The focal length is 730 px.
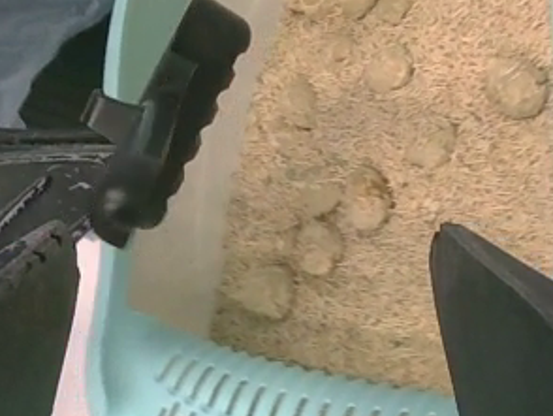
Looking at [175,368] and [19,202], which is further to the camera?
[175,368]

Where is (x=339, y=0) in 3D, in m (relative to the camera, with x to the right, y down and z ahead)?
(0.043, -0.140, 0.488)

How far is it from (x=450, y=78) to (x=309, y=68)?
0.362 ft

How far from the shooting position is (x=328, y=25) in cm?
49.6

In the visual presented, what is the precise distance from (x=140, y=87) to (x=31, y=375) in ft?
1.074

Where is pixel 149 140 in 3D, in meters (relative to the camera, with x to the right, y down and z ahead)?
(-0.036, -0.019, 0.206)

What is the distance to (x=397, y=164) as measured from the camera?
1.388 ft

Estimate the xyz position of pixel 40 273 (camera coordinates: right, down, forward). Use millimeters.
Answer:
(-40, 11, 125)

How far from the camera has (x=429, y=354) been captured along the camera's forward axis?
1.292ft

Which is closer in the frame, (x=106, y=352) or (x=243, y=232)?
(x=106, y=352)

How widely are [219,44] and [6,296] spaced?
0.175 m

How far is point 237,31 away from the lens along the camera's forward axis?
10.67 inches

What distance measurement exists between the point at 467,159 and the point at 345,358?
0.132 metres

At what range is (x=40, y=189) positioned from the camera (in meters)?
0.254

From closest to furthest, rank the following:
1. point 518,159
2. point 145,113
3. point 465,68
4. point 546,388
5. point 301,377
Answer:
point 546,388, point 145,113, point 301,377, point 518,159, point 465,68

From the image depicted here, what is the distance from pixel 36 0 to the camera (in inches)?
16.27

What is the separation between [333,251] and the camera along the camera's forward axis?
43.8 cm

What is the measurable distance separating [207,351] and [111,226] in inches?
9.15

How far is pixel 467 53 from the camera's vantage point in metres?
0.416

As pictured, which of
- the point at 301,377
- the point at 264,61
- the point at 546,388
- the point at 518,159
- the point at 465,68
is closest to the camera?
the point at 546,388

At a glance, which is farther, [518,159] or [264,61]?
[264,61]

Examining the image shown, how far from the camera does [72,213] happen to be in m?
0.260

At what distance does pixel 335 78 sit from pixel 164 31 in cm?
11.4
